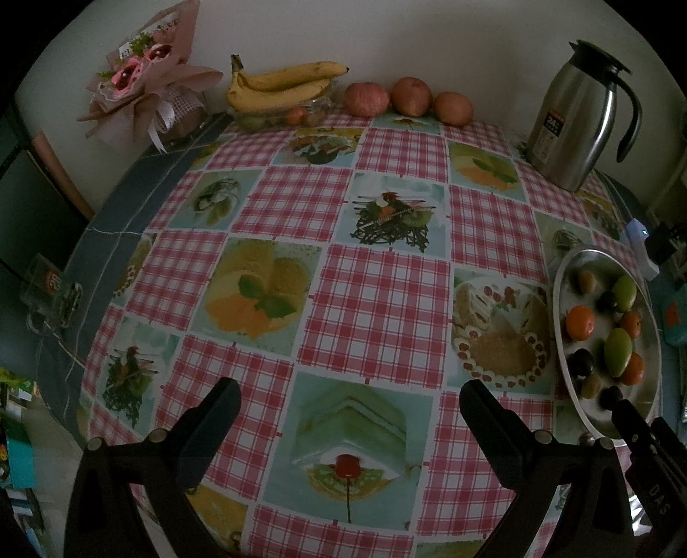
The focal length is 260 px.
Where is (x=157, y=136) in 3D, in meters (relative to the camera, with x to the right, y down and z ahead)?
(-0.362, -0.315, 0.327)

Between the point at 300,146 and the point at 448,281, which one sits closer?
the point at 448,281

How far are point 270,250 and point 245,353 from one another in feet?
0.36

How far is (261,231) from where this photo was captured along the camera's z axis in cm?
27.9

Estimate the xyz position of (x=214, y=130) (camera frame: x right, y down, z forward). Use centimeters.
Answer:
(-28.0, -36.1, 41.7)

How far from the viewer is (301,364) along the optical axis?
215 millimetres

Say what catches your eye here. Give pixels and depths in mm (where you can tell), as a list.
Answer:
- paper-wrapped bouquet (142, 94)
- round worktop (378, 309): 233 mm
- brushed-steel jug (576, 125)

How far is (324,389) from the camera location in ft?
0.67

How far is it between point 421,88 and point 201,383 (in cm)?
53.4

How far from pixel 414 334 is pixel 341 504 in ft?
0.51

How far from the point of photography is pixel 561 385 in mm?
186

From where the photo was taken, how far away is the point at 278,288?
0.25 metres

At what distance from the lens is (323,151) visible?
1.097ft

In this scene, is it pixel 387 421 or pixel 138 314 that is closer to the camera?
pixel 387 421

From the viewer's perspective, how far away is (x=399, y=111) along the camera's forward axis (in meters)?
0.38

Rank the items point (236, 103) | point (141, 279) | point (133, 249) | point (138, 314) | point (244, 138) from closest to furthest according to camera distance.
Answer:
point (138, 314) → point (141, 279) → point (133, 249) → point (236, 103) → point (244, 138)

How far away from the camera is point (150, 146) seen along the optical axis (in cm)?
44.6

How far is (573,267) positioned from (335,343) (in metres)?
0.29
